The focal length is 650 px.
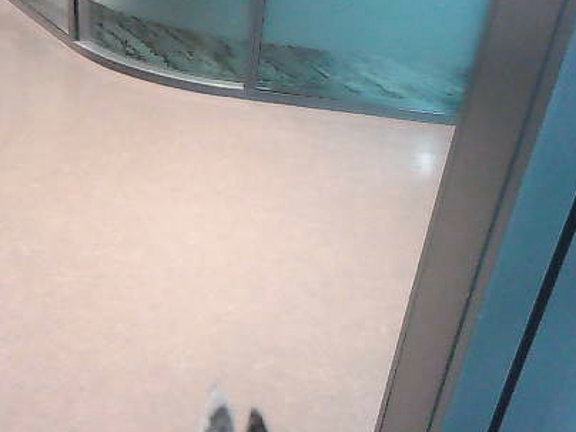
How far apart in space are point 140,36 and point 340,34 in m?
0.86

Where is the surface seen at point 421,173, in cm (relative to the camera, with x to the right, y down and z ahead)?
(47.6, -15.3, 229.4)

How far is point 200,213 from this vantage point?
1886 mm

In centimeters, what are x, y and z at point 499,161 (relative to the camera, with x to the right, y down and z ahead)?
(8.8, -2.3, 26.7)

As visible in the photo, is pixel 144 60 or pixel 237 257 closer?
pixel 237 257

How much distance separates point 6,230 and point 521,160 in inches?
65.91

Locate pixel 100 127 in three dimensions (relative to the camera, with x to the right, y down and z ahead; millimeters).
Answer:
(-660, -312, 2278)

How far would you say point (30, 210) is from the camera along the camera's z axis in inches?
70.73

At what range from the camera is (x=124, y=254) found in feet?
5.49

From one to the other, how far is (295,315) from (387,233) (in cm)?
49.7

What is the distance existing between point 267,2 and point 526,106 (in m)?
2.41

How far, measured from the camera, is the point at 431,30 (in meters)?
2.53

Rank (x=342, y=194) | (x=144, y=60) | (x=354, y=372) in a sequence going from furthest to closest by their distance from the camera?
1. (x=144, y=60)
2. (x=342, y=194)
3. (x=354, y=372)

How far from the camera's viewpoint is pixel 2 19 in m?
3.15

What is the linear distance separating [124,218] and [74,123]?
657 millimetres

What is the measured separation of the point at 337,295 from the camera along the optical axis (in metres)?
1.64

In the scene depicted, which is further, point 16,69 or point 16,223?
point 16,69

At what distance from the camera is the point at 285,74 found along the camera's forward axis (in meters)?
2.68

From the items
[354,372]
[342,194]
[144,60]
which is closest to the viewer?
[354,372]

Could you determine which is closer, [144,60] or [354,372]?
[354,372]

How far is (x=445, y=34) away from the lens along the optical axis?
8.319ft

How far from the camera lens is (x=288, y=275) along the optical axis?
1.68m

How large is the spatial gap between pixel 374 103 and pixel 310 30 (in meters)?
0.41
